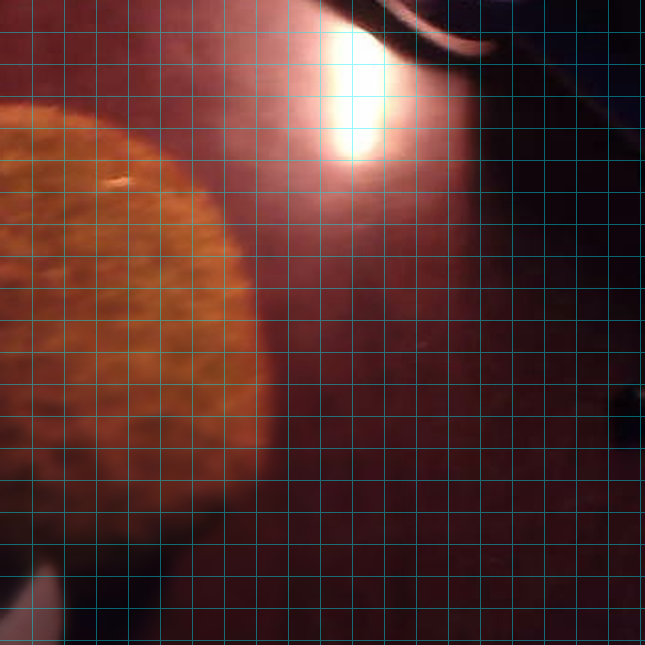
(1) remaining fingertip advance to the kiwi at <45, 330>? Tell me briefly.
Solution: Close to 1.9 cm.
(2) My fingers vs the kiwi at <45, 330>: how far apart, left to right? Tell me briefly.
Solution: Looks like 4.0 cm left.
